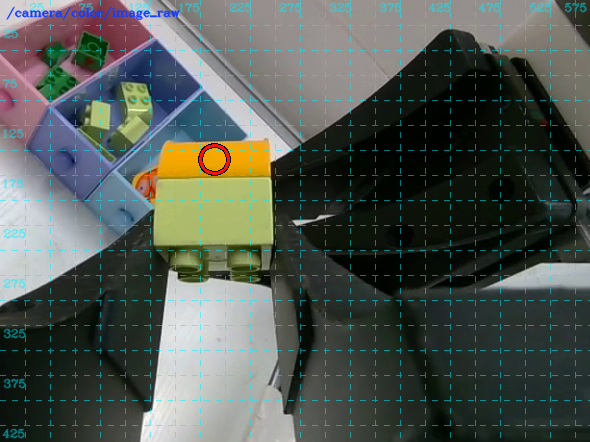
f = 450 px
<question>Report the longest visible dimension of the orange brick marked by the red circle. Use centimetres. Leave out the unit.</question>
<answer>3.1</answer>
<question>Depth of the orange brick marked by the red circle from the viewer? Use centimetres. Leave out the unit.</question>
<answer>12.6</answer>
